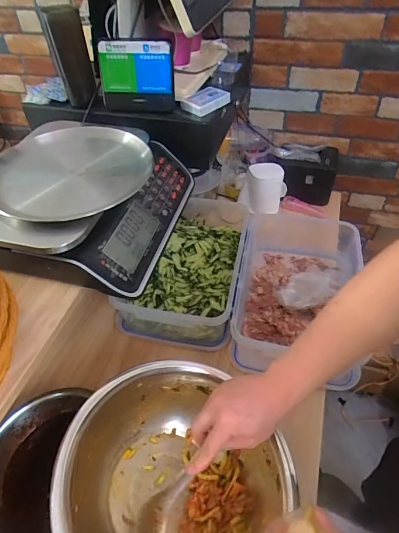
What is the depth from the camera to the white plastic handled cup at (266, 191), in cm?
98.0
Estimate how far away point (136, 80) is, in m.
0.63
